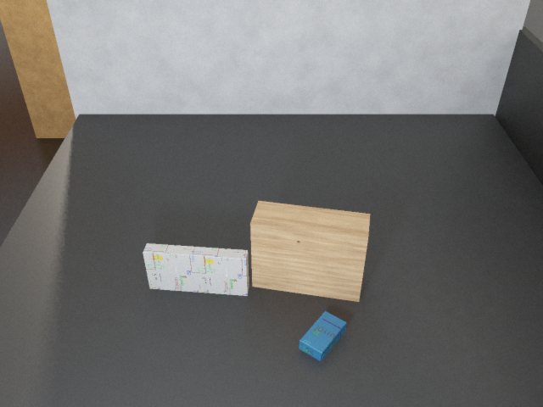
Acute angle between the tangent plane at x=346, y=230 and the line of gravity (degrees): 89
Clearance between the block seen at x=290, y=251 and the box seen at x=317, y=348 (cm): 4.7
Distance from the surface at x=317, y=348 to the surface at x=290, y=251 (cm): 15.0
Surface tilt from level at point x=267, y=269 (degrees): 90
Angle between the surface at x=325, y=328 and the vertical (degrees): 90
